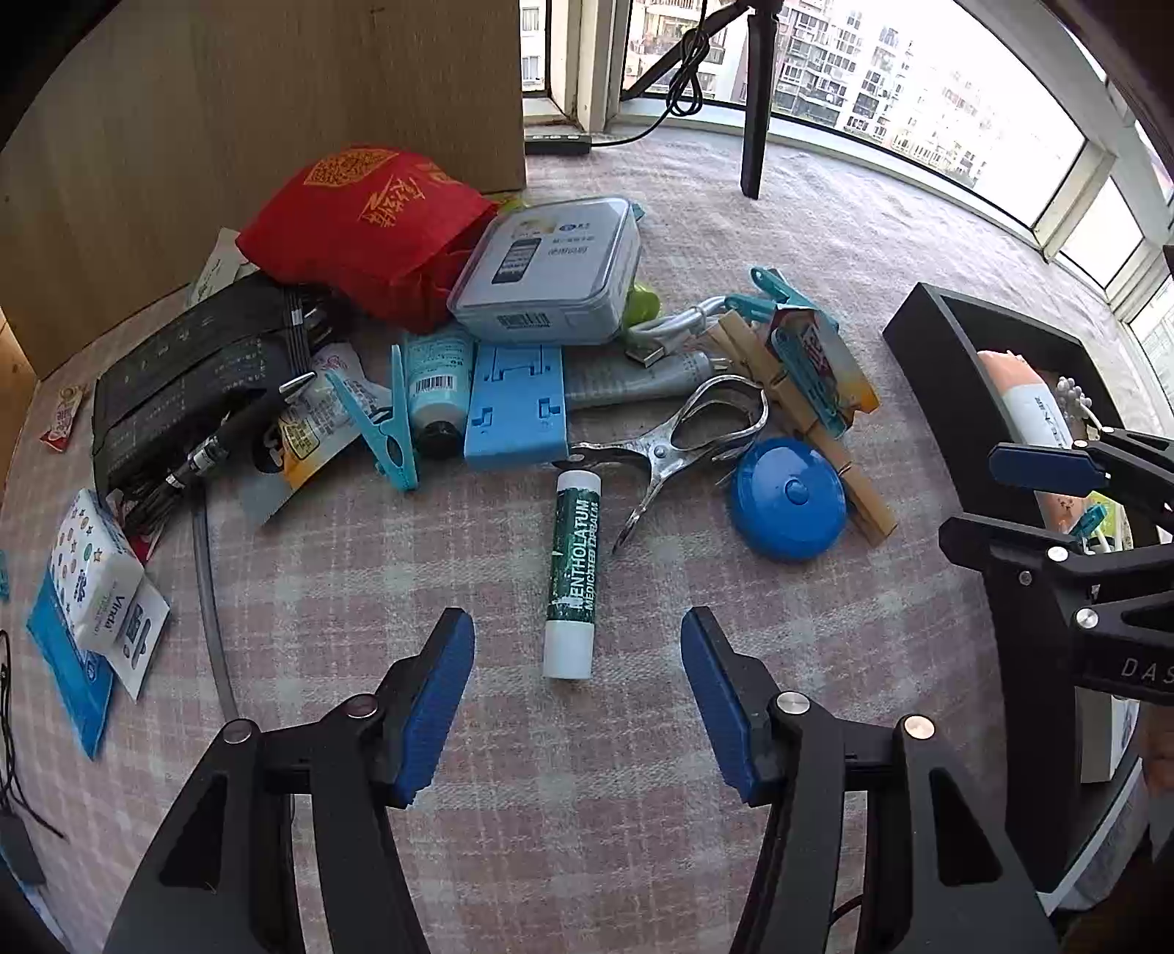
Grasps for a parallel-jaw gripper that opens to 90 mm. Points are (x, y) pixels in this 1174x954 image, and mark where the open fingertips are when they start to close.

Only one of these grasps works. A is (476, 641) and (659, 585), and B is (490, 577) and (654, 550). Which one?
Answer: A

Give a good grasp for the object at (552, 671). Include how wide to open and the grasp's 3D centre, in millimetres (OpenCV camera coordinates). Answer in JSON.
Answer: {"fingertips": [[501, 608], [635, 608]], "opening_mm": 45, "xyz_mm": [-4, 37, 146]}

